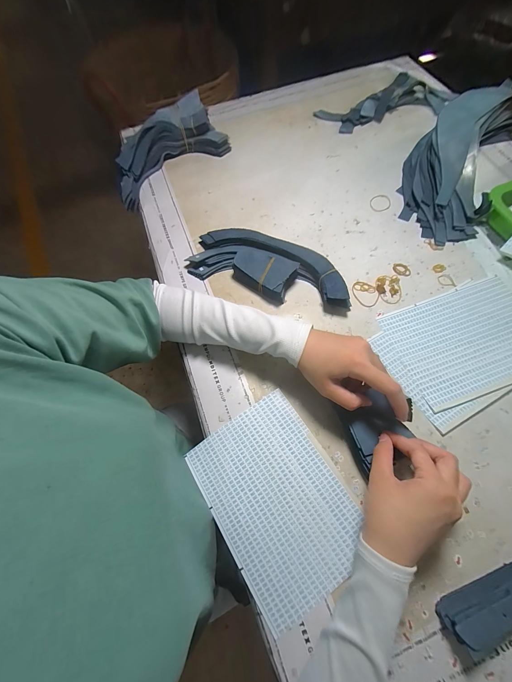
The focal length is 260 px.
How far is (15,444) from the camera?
154 mm

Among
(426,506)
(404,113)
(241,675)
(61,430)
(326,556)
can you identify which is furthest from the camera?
(241,675)

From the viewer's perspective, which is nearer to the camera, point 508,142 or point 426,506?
point 426,506

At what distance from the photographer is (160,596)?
16.7cm

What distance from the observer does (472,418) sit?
322 mm

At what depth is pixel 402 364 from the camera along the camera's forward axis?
358 mm

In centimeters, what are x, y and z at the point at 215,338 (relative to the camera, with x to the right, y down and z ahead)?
(-5.1, -0.1, 33.3)

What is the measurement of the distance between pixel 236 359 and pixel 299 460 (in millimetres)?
155

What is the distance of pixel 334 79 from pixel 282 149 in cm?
27.8

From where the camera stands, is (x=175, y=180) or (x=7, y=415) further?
(x=175, y=180)

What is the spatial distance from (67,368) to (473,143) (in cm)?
68.5

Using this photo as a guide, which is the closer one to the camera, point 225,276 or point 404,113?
point 225,276

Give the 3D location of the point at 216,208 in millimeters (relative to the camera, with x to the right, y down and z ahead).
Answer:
(-72, -242, 502)

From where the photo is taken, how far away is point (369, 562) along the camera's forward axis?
203 mm

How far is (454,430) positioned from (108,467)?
37.5cm

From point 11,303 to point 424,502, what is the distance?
356 mm

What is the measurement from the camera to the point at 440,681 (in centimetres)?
22.3

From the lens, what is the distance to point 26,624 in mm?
119

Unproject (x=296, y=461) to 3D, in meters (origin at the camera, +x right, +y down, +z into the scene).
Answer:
(0.049, 0.145, 0.306)

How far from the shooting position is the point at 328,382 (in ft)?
0.919

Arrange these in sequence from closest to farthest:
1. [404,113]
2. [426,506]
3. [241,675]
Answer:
[426,506], [404,113], [241,675]

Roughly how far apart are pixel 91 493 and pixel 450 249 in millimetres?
556

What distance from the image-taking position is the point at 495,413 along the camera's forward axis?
0.325 m
